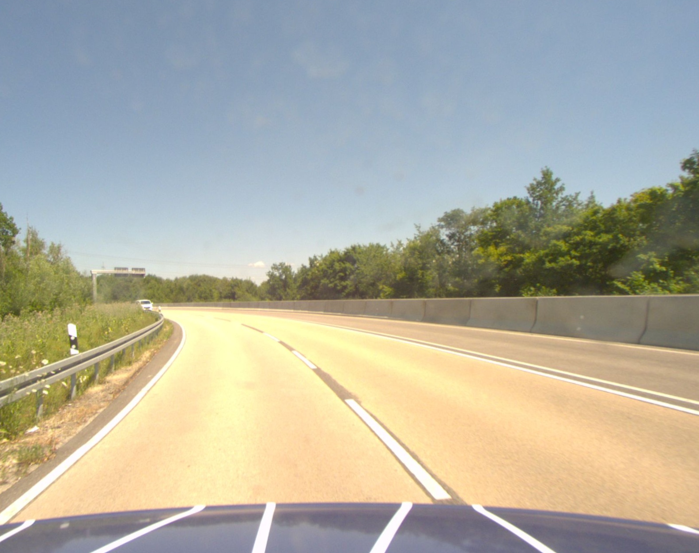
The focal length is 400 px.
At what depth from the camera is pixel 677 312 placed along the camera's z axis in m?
10.6

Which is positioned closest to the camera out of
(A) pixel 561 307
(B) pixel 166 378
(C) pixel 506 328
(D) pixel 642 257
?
(B) pixel 166 378

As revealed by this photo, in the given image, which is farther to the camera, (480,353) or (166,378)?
(480,353)

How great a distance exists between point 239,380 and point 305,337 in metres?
8.25

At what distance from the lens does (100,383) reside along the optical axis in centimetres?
748

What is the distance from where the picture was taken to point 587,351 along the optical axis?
1090cm

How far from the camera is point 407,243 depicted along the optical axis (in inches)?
1963

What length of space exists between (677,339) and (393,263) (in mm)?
32517

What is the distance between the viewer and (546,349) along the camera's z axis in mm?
11280

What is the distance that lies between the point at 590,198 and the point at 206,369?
26.0 m

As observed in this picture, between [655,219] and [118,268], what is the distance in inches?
3058

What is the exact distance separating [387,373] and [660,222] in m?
18.0

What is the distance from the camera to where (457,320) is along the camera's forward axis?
60.9ft

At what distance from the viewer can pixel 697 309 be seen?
1026 cm

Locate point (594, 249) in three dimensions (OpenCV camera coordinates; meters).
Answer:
(11.53, -1.20, 22.56)

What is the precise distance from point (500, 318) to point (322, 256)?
4037 cm

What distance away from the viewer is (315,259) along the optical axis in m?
59.1

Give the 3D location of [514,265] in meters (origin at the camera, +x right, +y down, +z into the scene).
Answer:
(9.96, -0.54, 28.08)

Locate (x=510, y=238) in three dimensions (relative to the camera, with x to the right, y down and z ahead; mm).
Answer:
(10455, -2485, 30327)

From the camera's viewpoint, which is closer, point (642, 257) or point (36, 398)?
point (36, 398)

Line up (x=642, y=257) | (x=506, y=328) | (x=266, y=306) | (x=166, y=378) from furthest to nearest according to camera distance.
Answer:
(x=266, y=306) → (x=642, y=257) → (x=506, y=328) → (x=166, y=378)

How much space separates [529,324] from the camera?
14.8 m
